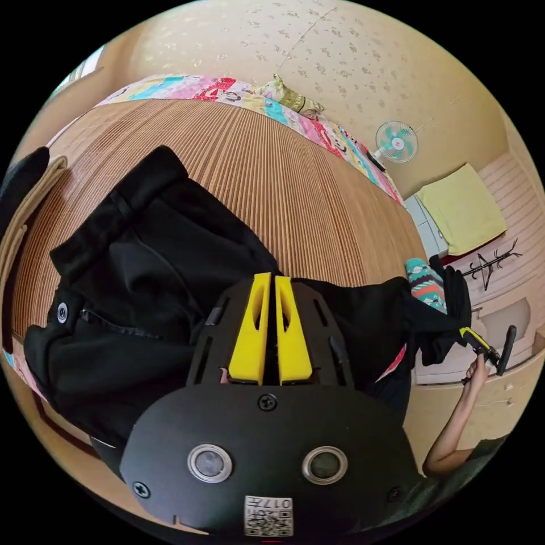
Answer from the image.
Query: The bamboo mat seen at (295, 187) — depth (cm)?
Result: 35.1 cm
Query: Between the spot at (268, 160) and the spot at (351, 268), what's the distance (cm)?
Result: 33.8 cm
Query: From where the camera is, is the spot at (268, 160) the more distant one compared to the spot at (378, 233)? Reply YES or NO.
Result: NO
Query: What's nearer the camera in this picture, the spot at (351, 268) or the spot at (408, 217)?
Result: The spot at (351, 268)
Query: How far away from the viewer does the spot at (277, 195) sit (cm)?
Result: 31.1 cm
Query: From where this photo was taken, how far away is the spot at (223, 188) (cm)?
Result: 25.4 cm
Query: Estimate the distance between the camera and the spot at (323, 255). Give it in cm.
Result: 32.2 cm
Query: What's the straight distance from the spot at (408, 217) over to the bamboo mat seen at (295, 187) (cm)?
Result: 106.3 cm
